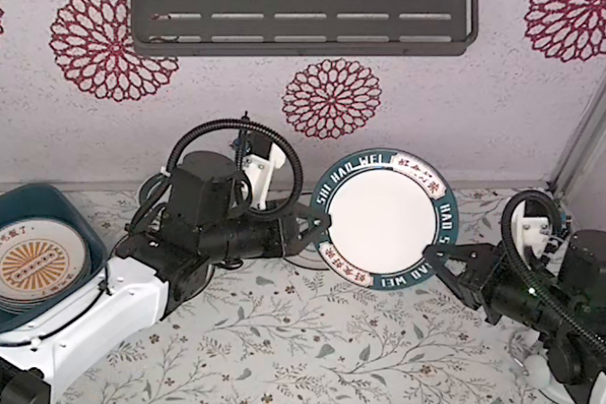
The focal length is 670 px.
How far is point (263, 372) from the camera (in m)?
1.004
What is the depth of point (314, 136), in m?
1.223
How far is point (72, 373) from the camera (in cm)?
54.9
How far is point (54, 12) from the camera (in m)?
1.023
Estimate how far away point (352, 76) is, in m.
1.124
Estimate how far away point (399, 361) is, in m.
1.013
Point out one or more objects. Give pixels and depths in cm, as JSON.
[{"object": "sunburst plate", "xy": [29, 263], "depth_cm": 108.8}]
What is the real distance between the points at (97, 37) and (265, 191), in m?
0.469
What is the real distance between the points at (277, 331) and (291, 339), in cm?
2.4
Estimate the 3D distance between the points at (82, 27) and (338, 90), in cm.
43.8
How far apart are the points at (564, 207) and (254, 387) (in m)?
0.743
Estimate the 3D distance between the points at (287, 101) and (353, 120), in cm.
12.9
